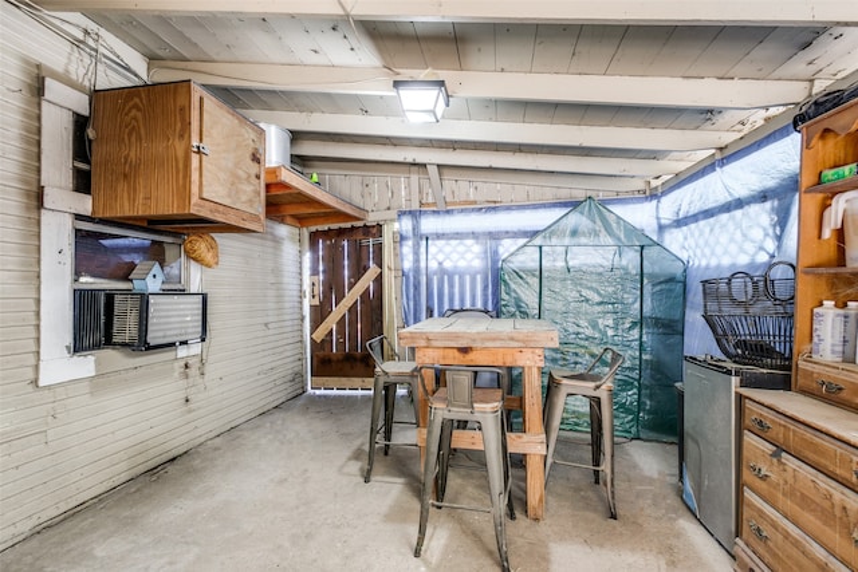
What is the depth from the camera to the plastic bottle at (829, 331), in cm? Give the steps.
Edges: (828, 300), (827, 361)
True size across the view ≈ 25.0 cm
Size in the image = sqrt((828 - 827)^2 + (361 - 300)^2) = 61 px
Focal length ≈ 410 px
Depth = focal length * true size / size in the image = 410 * 25.0 / 61 = 168.0 cm
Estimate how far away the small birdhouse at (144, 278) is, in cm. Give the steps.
Edges: (128, 277), (164, 277)
True size across the view ≈ 23.3 cm
Size in the image = 164 - 128 = 36 px
Depth = focal length * true size / size in the image = 410 * 23.3 / 36 = 265.4 cm
